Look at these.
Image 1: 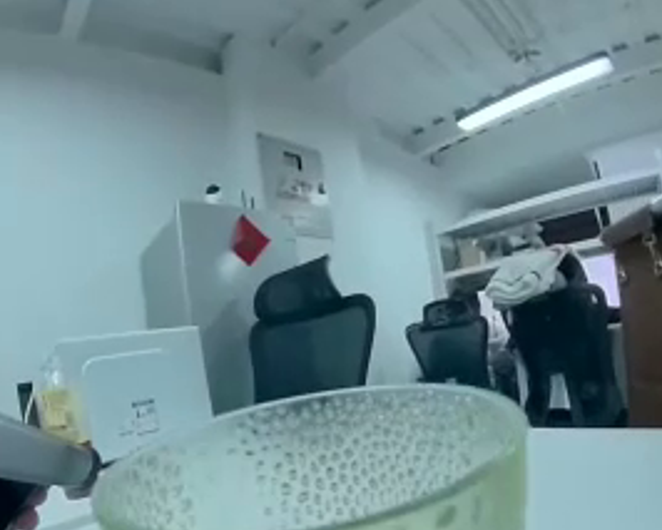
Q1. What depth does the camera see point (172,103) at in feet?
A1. 6.9ft, roughly.

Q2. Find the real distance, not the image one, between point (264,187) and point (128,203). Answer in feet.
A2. 2.3ft

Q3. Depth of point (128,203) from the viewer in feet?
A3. Somewhere near 5.8ft.

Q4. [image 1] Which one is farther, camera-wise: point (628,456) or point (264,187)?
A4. I think point (264,187).

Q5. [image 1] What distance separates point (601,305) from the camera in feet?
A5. About 4.3ft.

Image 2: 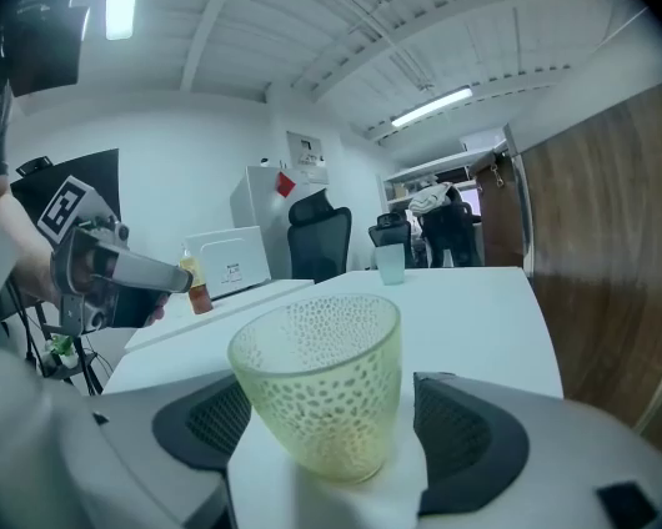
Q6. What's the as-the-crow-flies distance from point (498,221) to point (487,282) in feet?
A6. approx 0.9ft

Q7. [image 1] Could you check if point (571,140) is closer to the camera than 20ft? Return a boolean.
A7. True

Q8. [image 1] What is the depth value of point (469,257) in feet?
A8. Roughly 10.7ft.

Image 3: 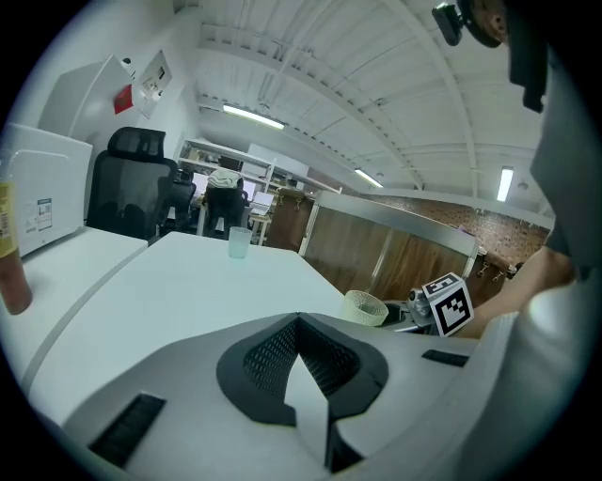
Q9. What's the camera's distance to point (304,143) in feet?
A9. Somewhere near 10.1ft.

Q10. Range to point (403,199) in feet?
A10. That's 12.1ft.

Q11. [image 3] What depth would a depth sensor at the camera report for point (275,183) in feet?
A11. Around 9.9ft.

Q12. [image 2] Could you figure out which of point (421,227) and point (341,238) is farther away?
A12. point (421,227)

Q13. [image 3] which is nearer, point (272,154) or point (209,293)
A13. The nearer one is point (209,293).

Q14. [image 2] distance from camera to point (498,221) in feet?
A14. Approximately 1.5ft.

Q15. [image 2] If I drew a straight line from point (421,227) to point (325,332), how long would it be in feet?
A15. Somewhere around 6.0ft.

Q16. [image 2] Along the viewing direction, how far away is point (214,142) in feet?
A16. Close to 4.9ft.

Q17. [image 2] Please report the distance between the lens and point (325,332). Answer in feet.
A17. The depth is 0.3ft.

